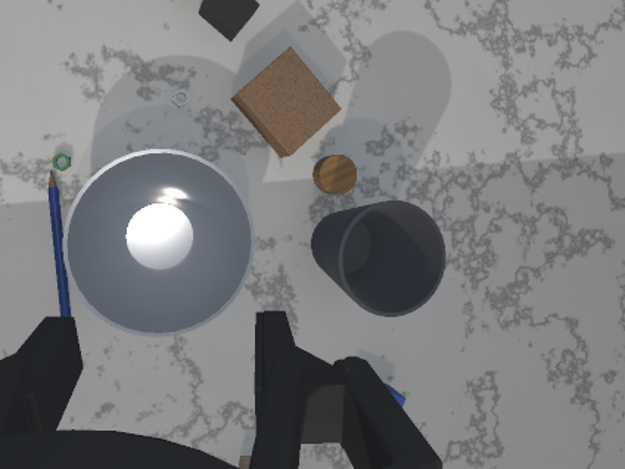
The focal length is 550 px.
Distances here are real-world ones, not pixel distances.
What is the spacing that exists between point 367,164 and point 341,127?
4.2 centimetres

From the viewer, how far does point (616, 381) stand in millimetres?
611

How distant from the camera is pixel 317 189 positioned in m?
0.493

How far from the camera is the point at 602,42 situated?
0.572 meters

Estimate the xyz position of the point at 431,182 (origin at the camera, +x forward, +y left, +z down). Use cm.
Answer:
(52.6, -11.2, -5.0)

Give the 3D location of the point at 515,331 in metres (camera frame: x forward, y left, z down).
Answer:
(0.568, -0.199, 0.094)

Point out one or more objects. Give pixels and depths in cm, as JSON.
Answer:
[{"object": "cup", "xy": [382, 255], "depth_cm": 49.0}, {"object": "block", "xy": [227, 8], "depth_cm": 42.4}, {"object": "bowl", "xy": [158, 242], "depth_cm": 45.1}, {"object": "cylinder", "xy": [335, 174], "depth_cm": 47.5}, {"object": "pen", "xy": [58, 247], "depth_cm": 42.3}, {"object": "nut", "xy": [58, 157], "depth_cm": 41.8}]

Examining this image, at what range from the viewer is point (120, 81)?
43.3 cm

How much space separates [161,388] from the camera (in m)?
0.466

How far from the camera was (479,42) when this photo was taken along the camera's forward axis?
0.530 metres

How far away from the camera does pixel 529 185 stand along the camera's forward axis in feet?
1.836

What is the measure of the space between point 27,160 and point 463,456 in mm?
481

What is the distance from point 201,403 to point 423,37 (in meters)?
0.386

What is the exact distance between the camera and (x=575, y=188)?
0.576 m
